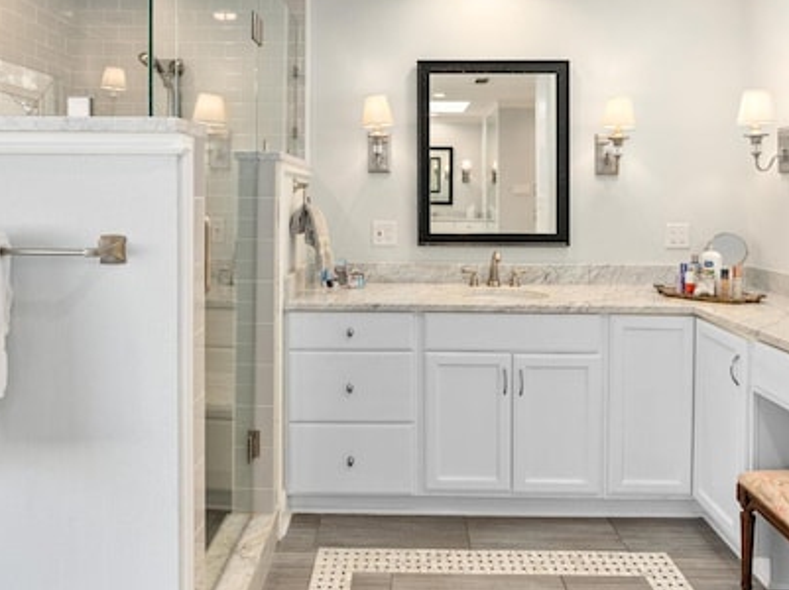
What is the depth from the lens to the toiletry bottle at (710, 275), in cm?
287.7
